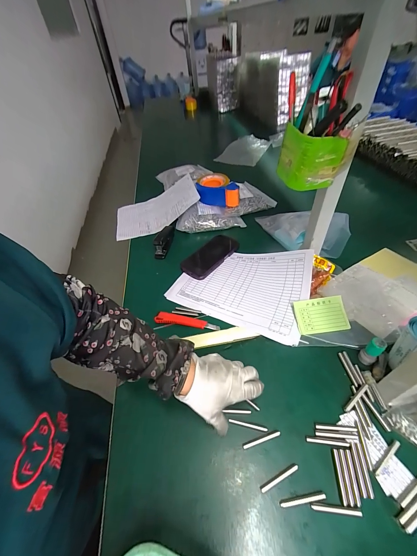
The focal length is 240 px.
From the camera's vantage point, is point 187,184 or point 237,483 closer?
point 237,483

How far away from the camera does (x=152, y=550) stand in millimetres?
240

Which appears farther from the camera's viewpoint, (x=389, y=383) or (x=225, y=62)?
(x=225, y=62)

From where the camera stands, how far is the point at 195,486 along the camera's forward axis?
33.4 centimetres

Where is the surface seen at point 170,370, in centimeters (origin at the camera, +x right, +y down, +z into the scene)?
(-4.9, 11.9, 31.0)

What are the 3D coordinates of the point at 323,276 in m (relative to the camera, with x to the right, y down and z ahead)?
(0.246, -0.004, 0.519)

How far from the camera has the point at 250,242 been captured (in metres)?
0.713

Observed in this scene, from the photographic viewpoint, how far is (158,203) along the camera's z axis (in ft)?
2.839

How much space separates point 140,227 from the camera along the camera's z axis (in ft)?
2.580

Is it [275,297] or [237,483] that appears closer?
[237,483]

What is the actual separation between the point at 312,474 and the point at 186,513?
0.176 metres

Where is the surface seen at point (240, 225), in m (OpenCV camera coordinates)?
(0.098, -0.160, 0.737)

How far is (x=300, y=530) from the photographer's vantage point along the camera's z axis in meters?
0.295

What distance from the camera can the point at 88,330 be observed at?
0.302m

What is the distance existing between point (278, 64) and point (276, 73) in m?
0.067

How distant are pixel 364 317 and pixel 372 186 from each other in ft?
2.280

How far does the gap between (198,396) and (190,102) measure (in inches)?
83.55

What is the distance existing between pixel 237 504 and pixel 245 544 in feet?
0.118

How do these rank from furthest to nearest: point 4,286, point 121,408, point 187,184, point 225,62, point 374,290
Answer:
point 225,62 → point 187,184 → point 374,290 → point 121,408 → point 4,286

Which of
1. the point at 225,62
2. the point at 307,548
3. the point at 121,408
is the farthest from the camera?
the point at 225,62

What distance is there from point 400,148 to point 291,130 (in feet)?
2.749

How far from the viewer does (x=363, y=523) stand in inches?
11.51

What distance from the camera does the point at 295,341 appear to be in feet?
1.492
